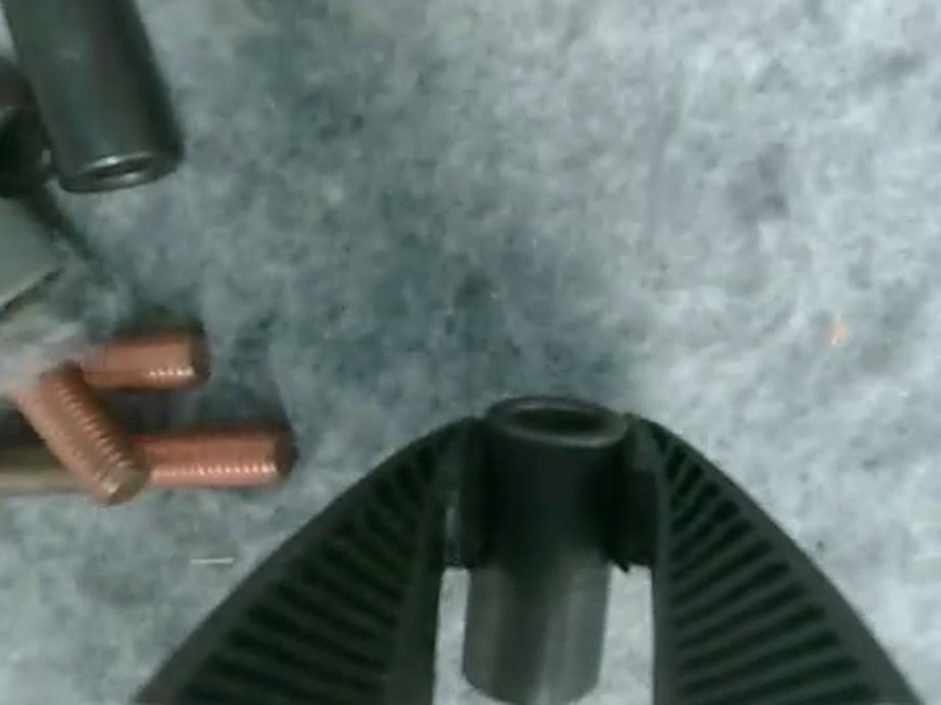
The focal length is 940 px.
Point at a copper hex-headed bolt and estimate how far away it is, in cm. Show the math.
Pixel: (63, 408)
Endpoints: (39, 377), (130, 498)
Size in pixels = √((130 - 39)² + (498 - 377)²) = 151 px
True size ≈ 2.3 cm
Distance = focal length × true size / size in pixels = 940 × 2.3 / 151 = 14.3 cm
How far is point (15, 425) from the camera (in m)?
0.157
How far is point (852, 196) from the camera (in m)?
0.129
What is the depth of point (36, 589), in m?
0.162
